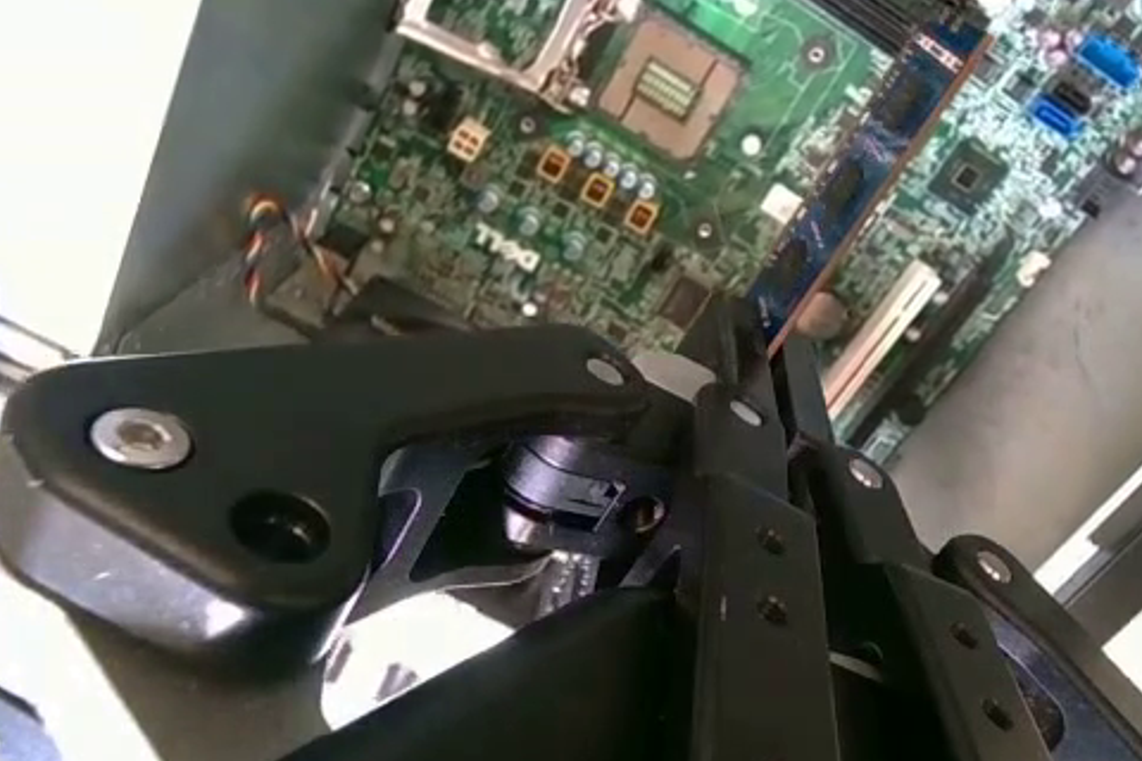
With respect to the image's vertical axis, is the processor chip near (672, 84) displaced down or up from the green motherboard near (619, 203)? up
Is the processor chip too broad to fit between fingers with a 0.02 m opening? Yes
